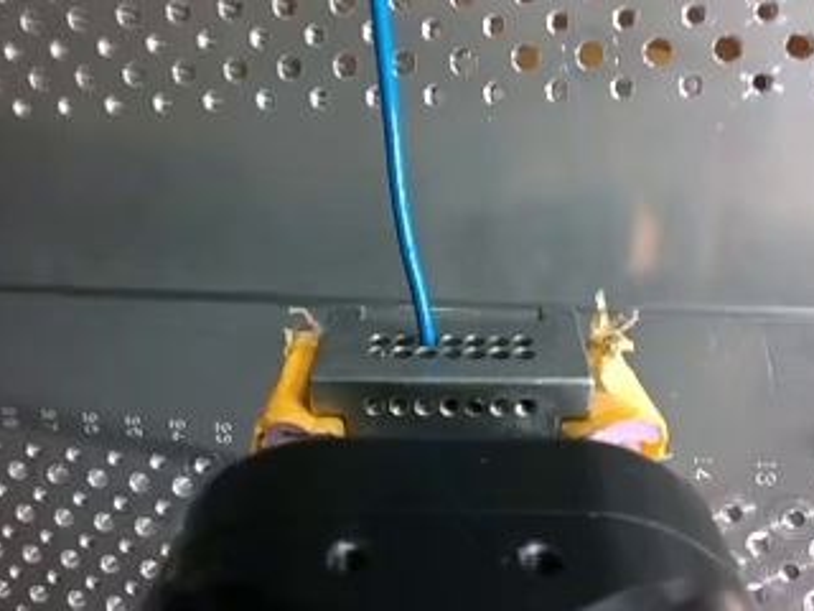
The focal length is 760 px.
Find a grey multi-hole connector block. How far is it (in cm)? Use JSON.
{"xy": [499, 383], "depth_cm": 11.4}
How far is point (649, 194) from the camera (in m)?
0.243
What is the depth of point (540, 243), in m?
0.254
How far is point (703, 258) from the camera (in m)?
0.244
